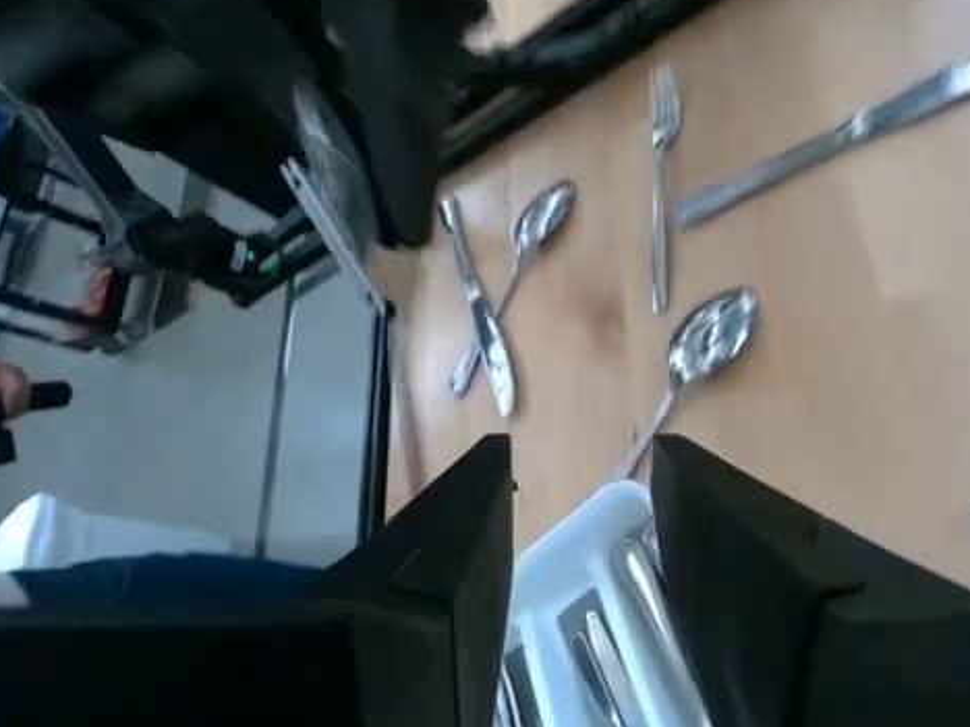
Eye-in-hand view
1. Is the fork seen at <666, 98> neither left of the centre nor in the exact middle of the photo?
Yes.
2. With col = 1 - int(2 * x / width), which index would the spoon seen at <711, 336> get, column 0 or column 1?
Column 0.
